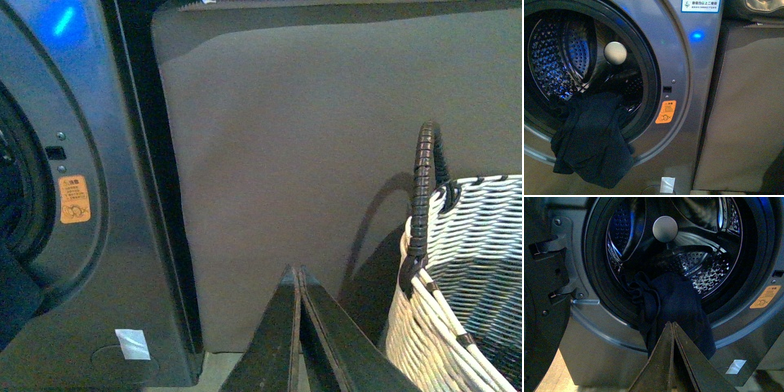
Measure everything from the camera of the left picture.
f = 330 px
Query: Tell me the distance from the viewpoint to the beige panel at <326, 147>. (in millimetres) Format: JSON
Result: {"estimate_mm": 358}
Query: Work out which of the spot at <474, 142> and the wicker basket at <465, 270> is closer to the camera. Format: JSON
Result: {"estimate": "spot at <474, 142>"}
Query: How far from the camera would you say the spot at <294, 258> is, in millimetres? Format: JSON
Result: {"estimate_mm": 444}
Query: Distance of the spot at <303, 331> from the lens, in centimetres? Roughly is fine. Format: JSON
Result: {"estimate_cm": 9}
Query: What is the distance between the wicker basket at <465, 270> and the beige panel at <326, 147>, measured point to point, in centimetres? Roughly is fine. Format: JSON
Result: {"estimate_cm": 26}
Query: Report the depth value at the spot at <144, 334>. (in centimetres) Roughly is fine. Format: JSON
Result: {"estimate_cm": 50}
